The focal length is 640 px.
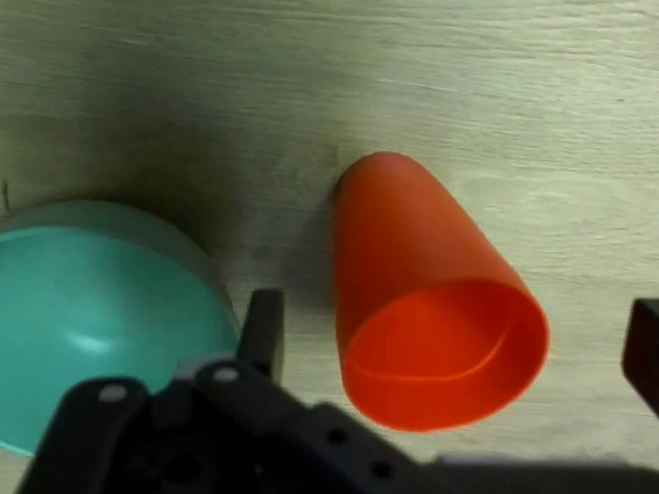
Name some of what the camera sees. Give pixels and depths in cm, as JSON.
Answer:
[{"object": "tapered red-orange plastic-looking cup", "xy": [399, 239], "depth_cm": 24.9}]

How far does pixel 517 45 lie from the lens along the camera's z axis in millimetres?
314

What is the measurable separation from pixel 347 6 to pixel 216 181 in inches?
4.26

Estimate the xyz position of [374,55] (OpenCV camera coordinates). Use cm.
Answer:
(2.1, -9.1, 30.8)

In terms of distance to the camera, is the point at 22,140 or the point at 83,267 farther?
the point at 83,267

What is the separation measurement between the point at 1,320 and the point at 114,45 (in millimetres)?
162

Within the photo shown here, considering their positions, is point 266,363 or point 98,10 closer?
point 266,363

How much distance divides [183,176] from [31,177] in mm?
75

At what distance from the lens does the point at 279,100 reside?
31.4 cm

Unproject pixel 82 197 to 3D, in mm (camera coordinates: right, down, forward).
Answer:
(-127, -26, 329)

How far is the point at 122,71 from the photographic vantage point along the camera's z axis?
0.297m

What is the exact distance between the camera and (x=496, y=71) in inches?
12.60

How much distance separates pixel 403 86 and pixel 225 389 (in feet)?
0.781

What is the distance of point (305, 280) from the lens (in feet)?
1.229

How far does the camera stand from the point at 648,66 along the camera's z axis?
1.080 feet

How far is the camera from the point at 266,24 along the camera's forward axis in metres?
0.294

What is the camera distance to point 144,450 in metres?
0.108

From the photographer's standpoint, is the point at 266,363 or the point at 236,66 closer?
the point at 266,363
